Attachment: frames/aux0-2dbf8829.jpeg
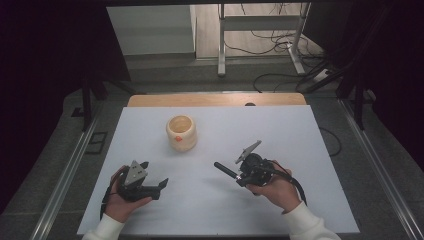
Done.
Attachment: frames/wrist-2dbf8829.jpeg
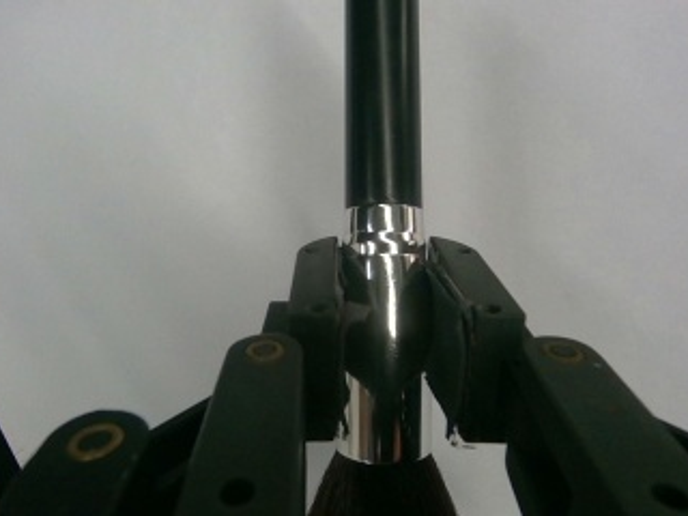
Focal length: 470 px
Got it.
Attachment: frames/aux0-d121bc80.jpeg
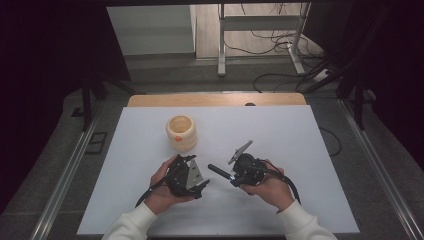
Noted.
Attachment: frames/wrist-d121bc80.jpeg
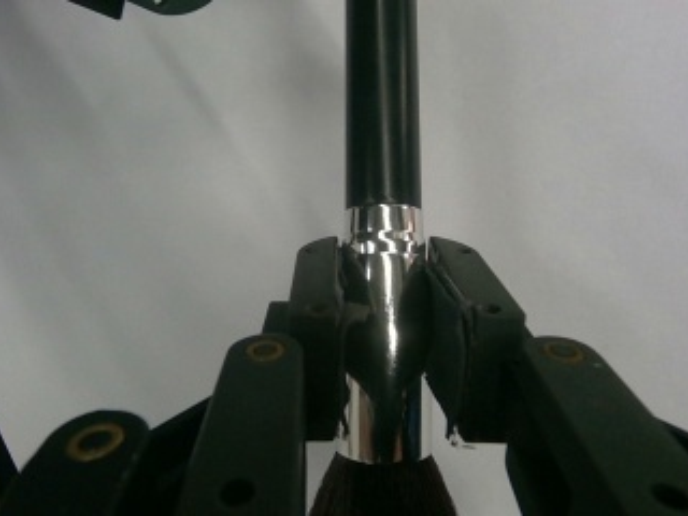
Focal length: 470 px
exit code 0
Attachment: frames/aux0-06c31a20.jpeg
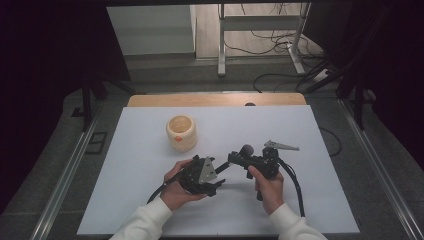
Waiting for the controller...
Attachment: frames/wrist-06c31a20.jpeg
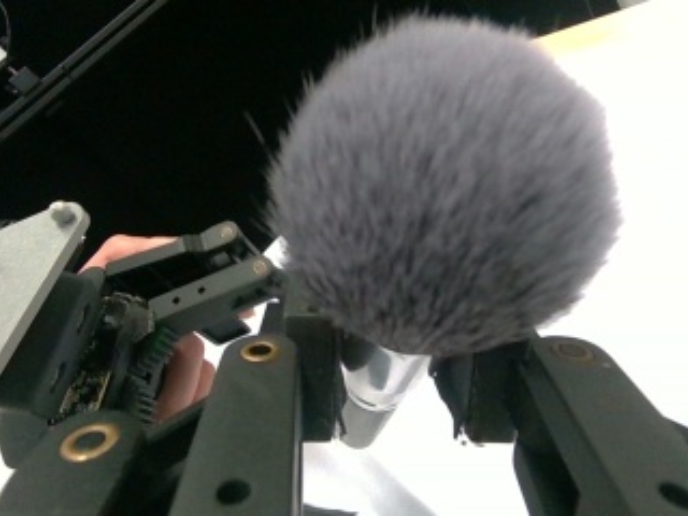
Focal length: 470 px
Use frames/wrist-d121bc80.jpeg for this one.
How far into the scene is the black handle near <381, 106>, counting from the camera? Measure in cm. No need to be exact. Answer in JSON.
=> {"estimate_cm": 9}
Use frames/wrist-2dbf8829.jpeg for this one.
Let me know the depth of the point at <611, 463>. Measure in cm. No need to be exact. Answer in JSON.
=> {"estimate_cm": 5}
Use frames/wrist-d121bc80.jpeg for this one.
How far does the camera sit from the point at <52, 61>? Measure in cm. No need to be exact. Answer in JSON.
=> {"estimate_cm": 18}
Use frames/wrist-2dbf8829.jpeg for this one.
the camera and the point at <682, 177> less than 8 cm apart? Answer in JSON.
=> {"estimate": false}
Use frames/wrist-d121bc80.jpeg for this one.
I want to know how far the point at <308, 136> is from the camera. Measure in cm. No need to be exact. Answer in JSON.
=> {"estimate_cm": 17}
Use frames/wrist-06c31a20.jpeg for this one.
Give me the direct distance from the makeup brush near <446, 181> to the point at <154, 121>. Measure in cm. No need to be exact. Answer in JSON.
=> {"estimate_cm": 107}
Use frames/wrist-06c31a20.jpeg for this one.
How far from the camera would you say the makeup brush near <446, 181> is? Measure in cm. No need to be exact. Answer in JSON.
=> {"estimate_cm": 5}
